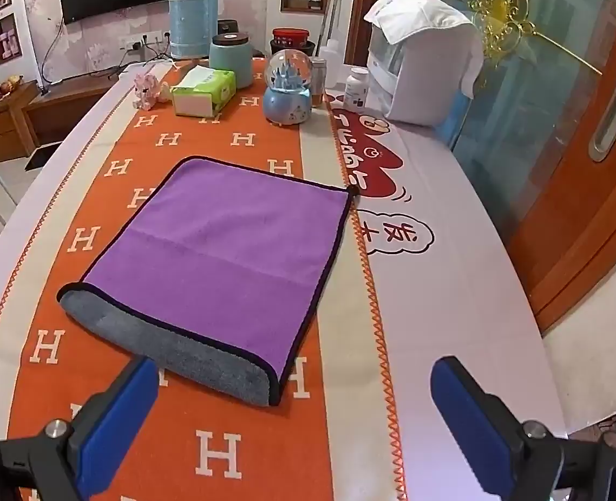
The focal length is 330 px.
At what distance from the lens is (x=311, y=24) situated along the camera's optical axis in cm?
177.9

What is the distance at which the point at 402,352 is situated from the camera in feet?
1.18

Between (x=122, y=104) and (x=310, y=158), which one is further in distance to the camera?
(x=122, y=104)

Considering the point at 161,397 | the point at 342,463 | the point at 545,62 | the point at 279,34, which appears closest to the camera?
the point at 342,463

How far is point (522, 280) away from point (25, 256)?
2.641 feet

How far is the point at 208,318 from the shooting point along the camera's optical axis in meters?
0.36

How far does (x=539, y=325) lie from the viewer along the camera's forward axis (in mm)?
405

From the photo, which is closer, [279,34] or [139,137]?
[139,137]

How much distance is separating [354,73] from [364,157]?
0.23m

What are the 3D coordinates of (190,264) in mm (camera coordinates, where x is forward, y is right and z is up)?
(403, -149, -17)

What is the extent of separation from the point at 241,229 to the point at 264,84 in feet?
1.76

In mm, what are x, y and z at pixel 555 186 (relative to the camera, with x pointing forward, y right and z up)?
(407, 390, 104)

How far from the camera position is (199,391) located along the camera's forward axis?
0.31 m

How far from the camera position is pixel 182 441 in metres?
0.27

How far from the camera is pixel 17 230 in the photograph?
0.41 m

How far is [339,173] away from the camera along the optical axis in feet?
1.84

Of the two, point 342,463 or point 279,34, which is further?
point 279,34

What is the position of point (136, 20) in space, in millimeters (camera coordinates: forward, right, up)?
(1657, -1165, 1612)

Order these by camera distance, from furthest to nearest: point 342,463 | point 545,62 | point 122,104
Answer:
point 122,104 > point 545,62 > point 342,463

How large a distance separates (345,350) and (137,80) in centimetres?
73.1

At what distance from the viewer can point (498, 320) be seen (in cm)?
40.0

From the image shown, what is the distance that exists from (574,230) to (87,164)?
839mm

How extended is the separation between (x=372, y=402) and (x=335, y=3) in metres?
2.10
